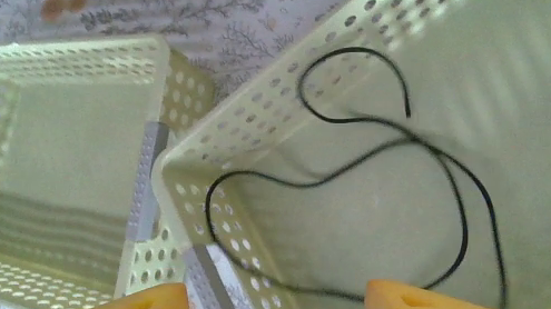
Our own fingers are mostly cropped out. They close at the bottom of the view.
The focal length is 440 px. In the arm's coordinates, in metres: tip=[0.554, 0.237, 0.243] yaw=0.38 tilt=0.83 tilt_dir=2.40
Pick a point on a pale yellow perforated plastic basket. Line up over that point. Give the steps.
Pale yellow perforated plastic basket: at (41, 226)
Spot straight below the gripper: (414, 274)
Offset right in the picture ≈ -0.354 m
Offset up in the picture ≈ 0.048 m
Picture right, in the arm's axes = (cos(yaw), sin(yaw)) = (cos(0.38), sin(0.38)) = (0.929, 0.371)
Picture up, in the arm's axes = (-sin(yaw), cos(yaw)) = (-0.371, 0.929)
Move = offset right × picture right + offset up × picture up = -0.354 × (0.929, 0.371) + 0.048 × (-0.371, 0.929) = (-0.347, -0.087) m
New position = tip + move = (0.554, 0.237) + (-0.347, -0.087) = (0.207, 0.150) m
Distance to move = √((-0.347)² + (-0.087)²) = 0.358 m
Lined up already (within 0.02 m)? 0.358 ≥ 0.02, so no
